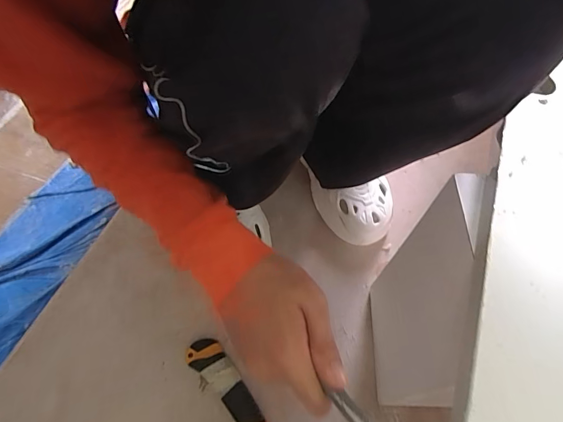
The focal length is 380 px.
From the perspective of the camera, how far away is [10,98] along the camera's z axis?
2.403 ft

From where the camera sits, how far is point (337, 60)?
21.3cm

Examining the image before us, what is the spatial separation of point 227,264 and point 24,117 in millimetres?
653

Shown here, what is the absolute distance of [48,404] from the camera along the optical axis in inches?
17.10

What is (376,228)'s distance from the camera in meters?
0.534

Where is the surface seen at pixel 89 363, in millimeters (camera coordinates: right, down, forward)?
(-229, 183, 461)

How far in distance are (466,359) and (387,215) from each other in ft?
1.136

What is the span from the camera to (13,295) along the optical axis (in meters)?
0.525

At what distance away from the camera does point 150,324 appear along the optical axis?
492 mm

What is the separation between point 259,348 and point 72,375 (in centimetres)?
32.1

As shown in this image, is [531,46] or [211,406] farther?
[211,406]

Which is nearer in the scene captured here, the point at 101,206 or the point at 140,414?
the point at 140,414

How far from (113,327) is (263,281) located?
0.313 m

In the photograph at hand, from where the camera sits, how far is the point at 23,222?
1.945 feet

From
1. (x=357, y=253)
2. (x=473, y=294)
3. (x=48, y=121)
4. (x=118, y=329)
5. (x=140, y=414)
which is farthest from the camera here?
(x=357, y=253)

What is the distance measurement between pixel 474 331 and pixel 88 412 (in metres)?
0.427

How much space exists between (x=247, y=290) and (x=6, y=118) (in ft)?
2.248

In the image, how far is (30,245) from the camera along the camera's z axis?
0.570m

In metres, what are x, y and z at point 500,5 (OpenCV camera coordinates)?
(0.149, -0.139, 0.252)

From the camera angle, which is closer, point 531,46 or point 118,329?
point 531,46

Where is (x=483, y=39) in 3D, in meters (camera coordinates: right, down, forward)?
(0.147, -0.124, 0.270)

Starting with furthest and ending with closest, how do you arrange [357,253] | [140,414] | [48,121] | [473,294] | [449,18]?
1. [357,253]
2. [140,414]
3. [48,121]
4. [449,18]
5. [473,294]

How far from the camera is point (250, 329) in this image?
0.259 m
